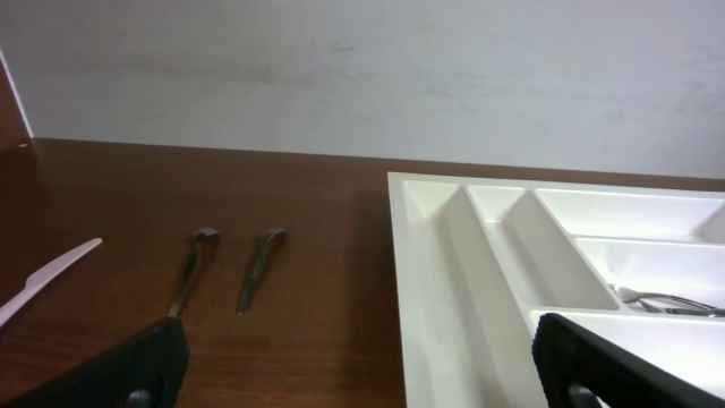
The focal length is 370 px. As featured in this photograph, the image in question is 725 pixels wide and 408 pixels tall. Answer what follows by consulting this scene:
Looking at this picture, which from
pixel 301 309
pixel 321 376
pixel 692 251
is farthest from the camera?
pixel 692 251

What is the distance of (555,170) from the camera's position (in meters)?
0.64

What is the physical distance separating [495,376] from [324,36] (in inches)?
19.12

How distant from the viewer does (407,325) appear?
252 millimetres

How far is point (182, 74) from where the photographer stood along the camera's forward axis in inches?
22.11

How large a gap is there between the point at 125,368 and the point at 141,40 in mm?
613

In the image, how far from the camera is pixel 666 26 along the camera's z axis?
0.53m

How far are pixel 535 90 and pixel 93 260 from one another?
2.052ft

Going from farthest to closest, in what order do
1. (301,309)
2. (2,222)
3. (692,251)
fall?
(2,222), (692,251), (301,309)

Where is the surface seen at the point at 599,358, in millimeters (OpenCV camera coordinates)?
(46, 30, 71)

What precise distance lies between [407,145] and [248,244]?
1.071 feet

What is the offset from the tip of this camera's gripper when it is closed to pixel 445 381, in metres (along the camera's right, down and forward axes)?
(0.064, 0.103, 0.189)

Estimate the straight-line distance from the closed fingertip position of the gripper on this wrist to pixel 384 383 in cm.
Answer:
20.2

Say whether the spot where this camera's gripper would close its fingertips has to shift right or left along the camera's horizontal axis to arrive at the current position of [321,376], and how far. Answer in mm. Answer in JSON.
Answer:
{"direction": "left", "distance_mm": 31}

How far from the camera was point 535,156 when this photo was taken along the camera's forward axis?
62.9 cm

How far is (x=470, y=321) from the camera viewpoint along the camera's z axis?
0.34m

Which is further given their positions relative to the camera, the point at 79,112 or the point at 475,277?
the point at 79,112

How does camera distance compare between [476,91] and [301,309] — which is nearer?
[301,309]

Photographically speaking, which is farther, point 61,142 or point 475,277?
point 61,142

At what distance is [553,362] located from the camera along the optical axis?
0.285ft

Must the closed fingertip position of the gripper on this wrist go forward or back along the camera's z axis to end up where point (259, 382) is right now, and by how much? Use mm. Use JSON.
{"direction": "forward", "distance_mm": 170}

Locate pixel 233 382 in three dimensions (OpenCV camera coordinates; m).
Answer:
(-0.094, 0.128, 0.263)

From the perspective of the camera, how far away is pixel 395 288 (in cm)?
35.8

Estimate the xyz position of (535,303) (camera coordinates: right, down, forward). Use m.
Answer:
(0.166, 0.095, 0.355)

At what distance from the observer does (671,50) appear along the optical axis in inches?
21.44

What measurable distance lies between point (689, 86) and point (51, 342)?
2.808 ft

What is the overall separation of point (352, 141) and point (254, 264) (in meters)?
0.31
